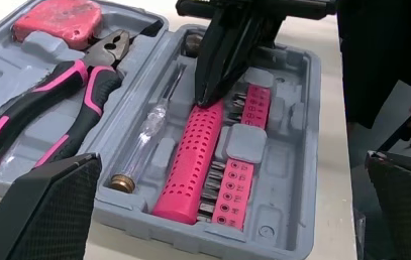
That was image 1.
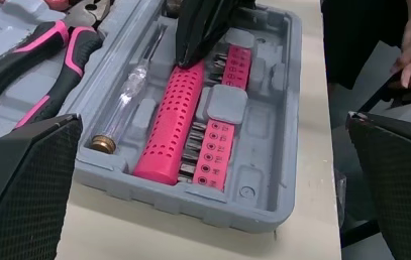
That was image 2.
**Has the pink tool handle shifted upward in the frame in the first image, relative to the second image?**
no

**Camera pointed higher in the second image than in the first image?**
no

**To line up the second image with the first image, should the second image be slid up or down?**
down

